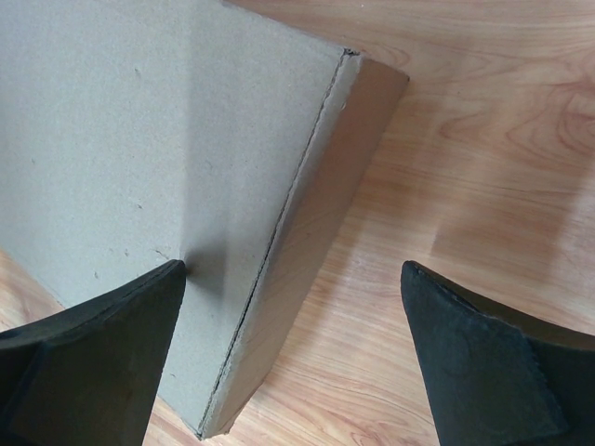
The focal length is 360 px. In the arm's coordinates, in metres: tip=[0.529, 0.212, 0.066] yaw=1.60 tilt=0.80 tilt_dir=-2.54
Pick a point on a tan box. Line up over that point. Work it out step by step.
Tan box: pixel (192, 130)
Spot straight below the gripper: (279, 268)
Error right in the picture ≈ -0.025 m
Error up in the picture ≈ 0.055 m
Picture right, in the arm's axes = (cos(yaw), sin(yaw)) = (cos(1.60), sin(1.60)) = (-0.029, 1.000)
Picture up, in the arm's axes = (-sin(yaw), cos(yaw)) = (-1.000, -0.029)
Move = error right × picture right + error up × picture up = -0.025 × (-0.029, 1.000) + 0.055 × (-1.000, -0.029) = (-0.054, -0.027) m
Goal = tip + move = (0.529, 0.212) + (-0.054, -0.027) = (0.475, 0.185) m
Length of the move = √((-0.054)² + (-0.027)²) = 0.060 m
Lined up before the move (within 0.02 m)? 0.060 ≥ 0.02, so no
